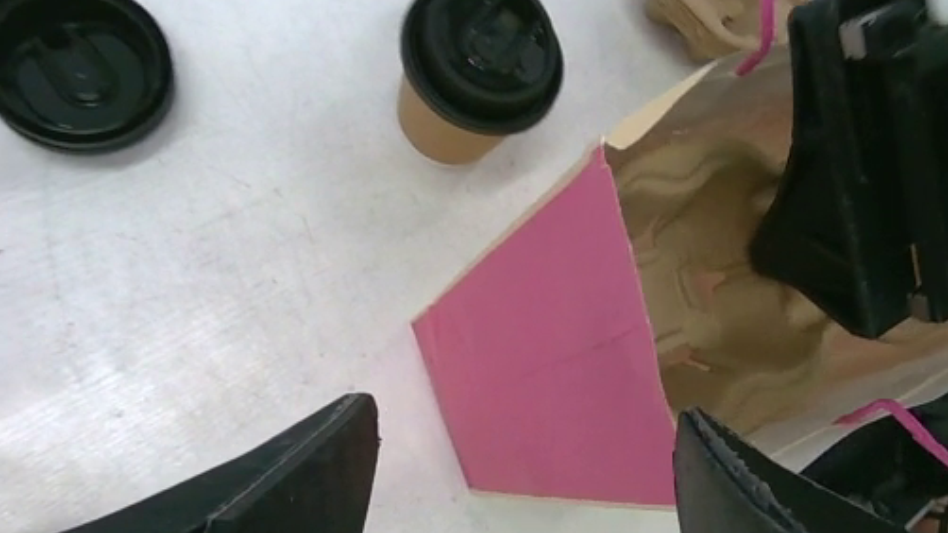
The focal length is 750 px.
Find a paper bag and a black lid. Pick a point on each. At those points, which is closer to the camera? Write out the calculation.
Paper bag: at (620, 312), depth ≈ 21.0 cm
Black lid: at (70, 59), depth ≈ 38.3 cm
Comparison: 21.0 < 38.3
Closer to the camera: paper bag
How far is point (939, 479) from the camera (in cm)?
53.6
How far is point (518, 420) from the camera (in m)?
0.32
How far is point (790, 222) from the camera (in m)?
0.26
